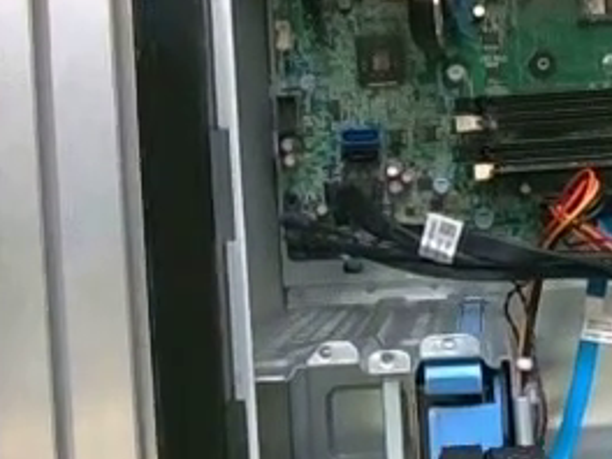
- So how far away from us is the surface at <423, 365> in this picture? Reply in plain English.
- Close to 10.7 inches.
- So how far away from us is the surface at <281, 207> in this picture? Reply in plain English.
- Close to 16.2 inches.
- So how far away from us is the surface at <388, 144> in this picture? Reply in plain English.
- Close to 15.9 inches.
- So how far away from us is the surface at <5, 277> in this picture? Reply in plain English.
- Close to 18.2 inches.
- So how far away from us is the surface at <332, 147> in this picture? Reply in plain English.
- Close to 16.1 inches.
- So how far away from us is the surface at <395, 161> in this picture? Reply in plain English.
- Close to 15.7 inches.
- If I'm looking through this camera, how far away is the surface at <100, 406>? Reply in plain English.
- Close to 18.1 inches.
